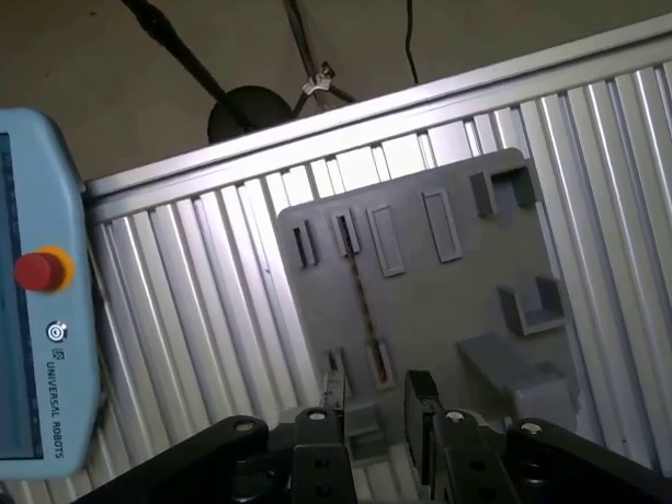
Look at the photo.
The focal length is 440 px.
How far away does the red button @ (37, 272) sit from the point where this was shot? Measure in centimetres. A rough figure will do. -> ~31 cm
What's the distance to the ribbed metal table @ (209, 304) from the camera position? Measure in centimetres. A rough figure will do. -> ~37 cm
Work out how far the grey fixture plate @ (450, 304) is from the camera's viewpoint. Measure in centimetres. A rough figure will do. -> ~35 cm
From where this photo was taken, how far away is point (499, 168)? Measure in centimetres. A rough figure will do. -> ~31 cm
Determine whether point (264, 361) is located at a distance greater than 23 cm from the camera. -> yes
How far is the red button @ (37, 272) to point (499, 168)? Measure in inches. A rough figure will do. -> ~14 in
